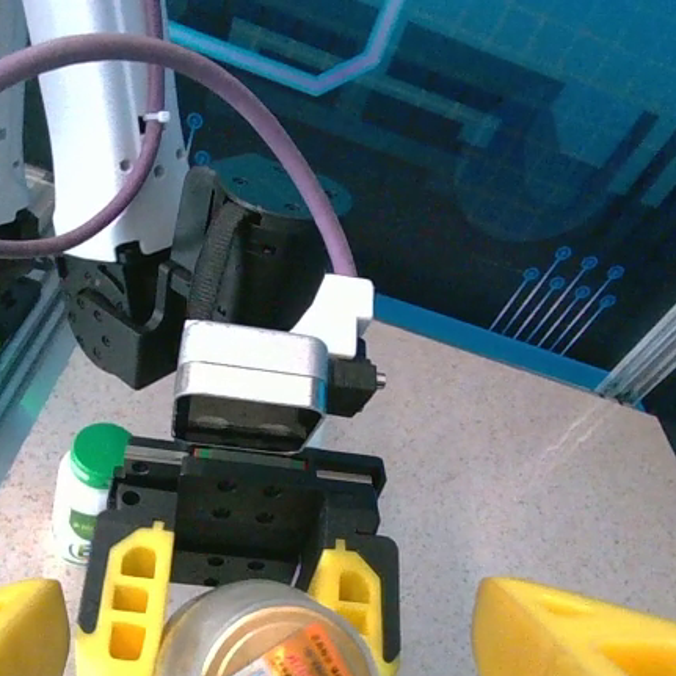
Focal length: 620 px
[INFO] L/R offset to the white green-capped bottle (centimeters; count left as positive): 10.2
[INFO] the white green-capped bottle camera depth (centimeters): 36.2
